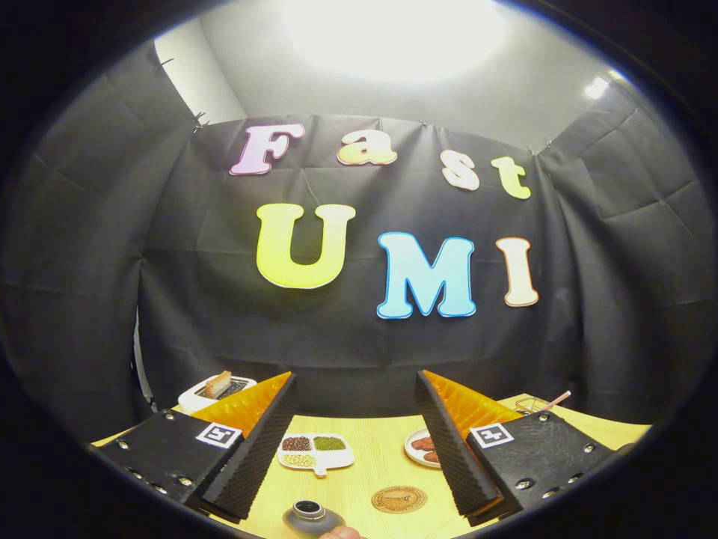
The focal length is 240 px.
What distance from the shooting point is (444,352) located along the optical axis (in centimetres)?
68.4

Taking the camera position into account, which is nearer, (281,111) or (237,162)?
(237,162)

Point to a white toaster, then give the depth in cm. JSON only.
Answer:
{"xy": [215, 391], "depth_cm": 36.8}

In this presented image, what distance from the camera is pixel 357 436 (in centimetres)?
46.9

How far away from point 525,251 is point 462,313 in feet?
1.360

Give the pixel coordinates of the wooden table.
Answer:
(375, 468)

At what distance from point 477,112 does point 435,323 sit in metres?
1.708

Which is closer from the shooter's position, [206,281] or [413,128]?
[206,281]

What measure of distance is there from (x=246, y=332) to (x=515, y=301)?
2.981 ft

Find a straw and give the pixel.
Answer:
[553,403]

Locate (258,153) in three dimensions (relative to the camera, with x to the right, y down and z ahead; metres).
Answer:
(-0.405, -0.539, 0.830)

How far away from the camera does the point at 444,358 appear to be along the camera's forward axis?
679 mm

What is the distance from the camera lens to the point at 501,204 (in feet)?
2.780

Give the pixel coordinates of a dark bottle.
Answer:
(310, 515)

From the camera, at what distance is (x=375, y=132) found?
0.906 m

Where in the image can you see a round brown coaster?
(398, 498)

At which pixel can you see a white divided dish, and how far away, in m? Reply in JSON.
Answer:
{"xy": [316, 451], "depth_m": 0.379}

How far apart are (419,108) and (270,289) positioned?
154.8cm

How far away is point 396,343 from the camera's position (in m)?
0.680

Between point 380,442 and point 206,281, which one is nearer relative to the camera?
point 380,442

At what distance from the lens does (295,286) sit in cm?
69.5

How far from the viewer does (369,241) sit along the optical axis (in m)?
0.752

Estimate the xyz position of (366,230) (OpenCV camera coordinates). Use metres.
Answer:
(0.024, -0.139, 0.760)
